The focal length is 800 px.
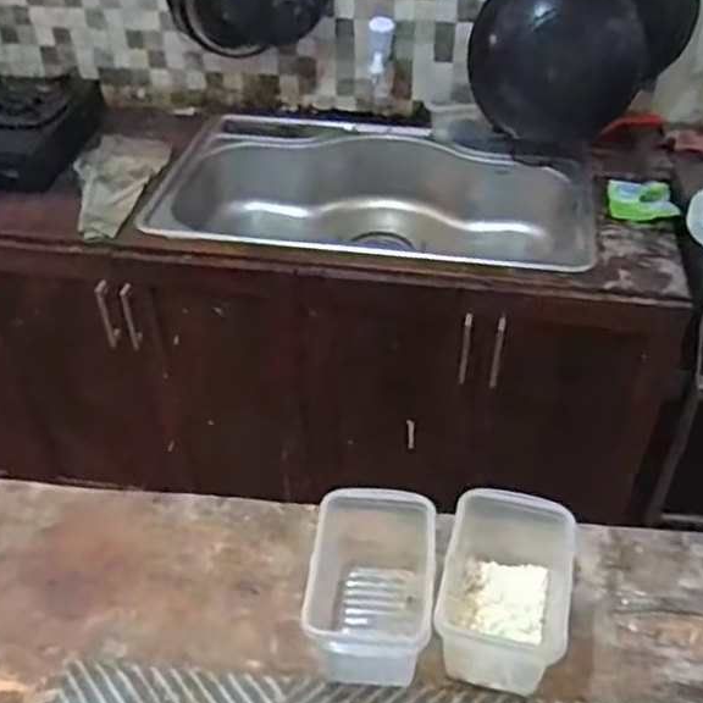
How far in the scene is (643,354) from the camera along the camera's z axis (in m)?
1.342

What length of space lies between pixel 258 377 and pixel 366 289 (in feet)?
0.996

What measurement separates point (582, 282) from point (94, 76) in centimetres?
120.5

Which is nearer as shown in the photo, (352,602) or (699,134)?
(352,602)

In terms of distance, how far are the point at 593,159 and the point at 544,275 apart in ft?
1.336

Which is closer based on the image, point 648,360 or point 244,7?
point 648,360

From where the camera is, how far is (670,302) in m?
1.270

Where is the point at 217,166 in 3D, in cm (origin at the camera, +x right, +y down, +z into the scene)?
(-28.8, -39.8, 172.3)

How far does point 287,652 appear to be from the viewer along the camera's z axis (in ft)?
2.363

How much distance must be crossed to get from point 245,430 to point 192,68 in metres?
0.836

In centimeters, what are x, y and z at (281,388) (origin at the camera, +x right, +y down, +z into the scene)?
(-13.8, 7.3, 156.7)

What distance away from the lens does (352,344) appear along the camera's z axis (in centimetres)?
148.1

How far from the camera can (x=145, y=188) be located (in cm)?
155.6

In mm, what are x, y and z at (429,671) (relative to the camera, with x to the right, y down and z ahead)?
(69, 286, 709)

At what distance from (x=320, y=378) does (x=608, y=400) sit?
0.534m

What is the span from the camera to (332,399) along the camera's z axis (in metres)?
1.564

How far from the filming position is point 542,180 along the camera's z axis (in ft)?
5.394

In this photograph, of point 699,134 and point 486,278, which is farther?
point 699,134

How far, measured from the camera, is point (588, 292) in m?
1.289

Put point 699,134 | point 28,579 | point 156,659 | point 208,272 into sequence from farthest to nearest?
point 699,134
point 208,272
point 28,579
point 156,659

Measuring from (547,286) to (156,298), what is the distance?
28.07 inches

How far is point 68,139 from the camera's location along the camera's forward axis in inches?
64.04

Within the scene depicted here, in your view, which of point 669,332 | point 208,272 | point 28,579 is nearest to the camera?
point 28,579
